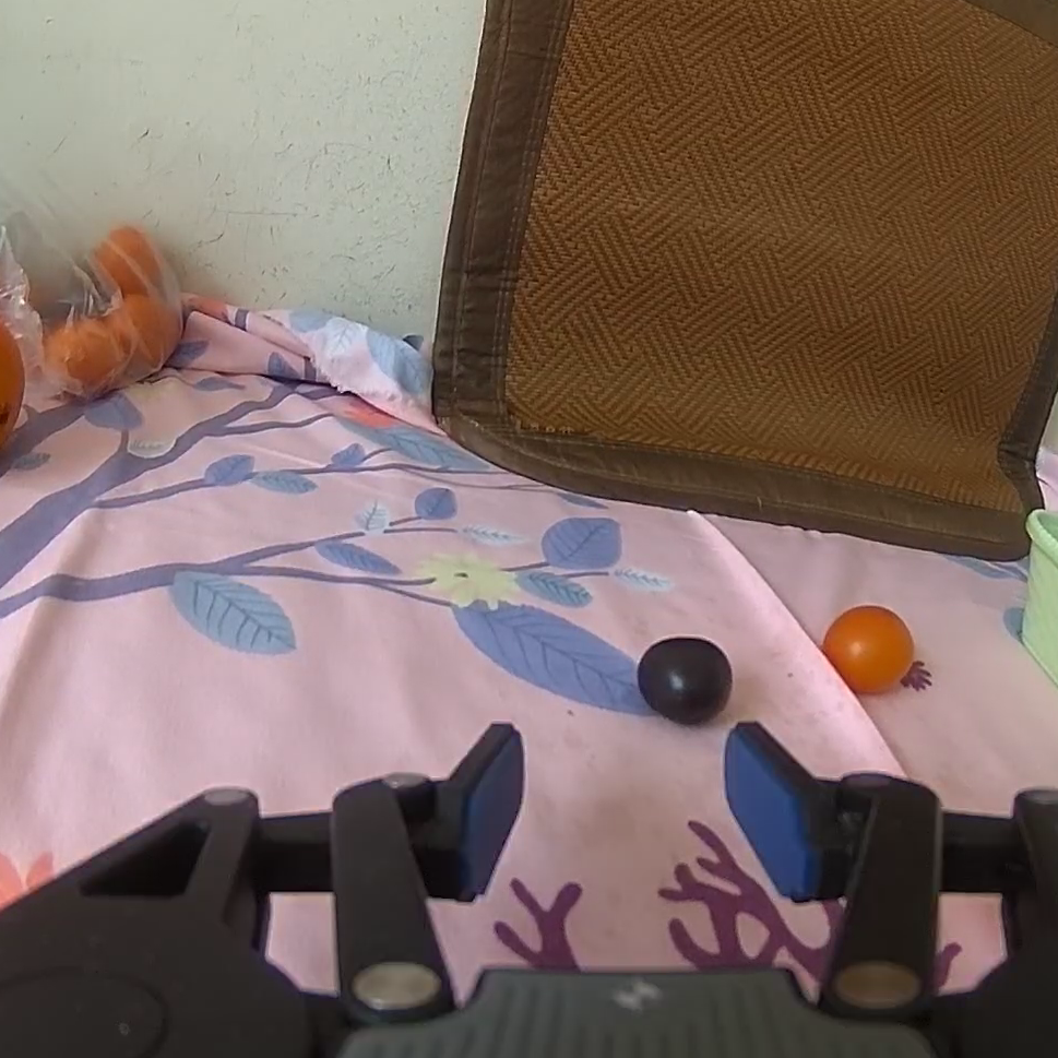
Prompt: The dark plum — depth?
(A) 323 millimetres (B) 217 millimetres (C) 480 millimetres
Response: (B) 217 millimetres

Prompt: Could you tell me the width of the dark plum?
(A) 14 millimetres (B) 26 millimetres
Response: (B) 26 millimetres

